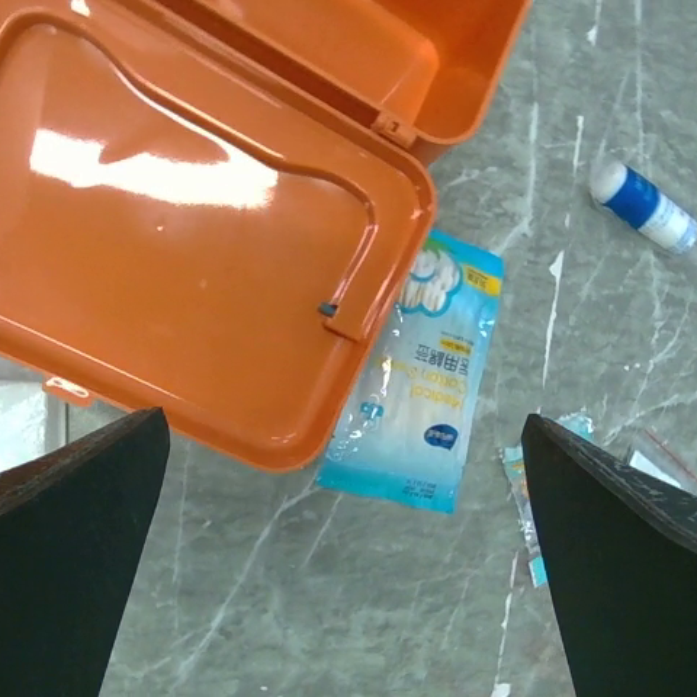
If the gripper were to line up with the blue packet at (398, 449), would it shift left or right?
Answer: right
Compute the distance along the gripper's forward axis from the finger tips to the blue packet at (398, 449).
Answer: 4.6 in
